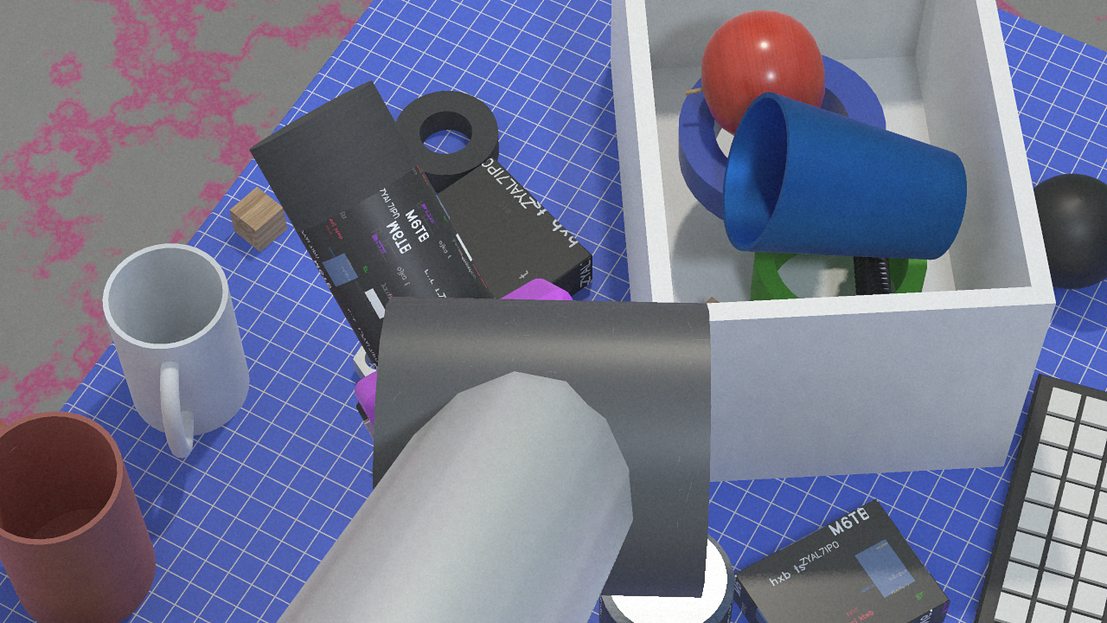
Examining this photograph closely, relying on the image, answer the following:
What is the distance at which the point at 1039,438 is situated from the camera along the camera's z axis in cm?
129.6

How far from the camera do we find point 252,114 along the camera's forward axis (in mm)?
2245

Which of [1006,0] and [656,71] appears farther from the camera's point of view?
[1006,0]

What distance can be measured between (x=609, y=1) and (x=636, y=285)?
259mm

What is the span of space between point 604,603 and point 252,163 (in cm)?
42.4

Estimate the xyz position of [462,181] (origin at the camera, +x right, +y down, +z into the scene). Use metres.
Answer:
(-0.054, -0.077, 1.375)

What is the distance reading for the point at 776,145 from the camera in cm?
125.8

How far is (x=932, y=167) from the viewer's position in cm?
122.3

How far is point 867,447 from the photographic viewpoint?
4.186ft

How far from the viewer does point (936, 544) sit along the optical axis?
4.192 feet

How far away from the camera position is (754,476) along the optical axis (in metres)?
1.30

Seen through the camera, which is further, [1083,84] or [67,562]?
[1083,84]

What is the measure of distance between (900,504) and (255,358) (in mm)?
377

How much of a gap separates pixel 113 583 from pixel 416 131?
344 mm

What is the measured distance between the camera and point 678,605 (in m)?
1.13

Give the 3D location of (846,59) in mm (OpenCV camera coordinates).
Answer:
(182, -157, 1453)

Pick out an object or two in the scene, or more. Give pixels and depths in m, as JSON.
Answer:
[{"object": "block", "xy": [259, 219], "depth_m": 1.370}, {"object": "cup", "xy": [837, 186], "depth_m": 1.194}]
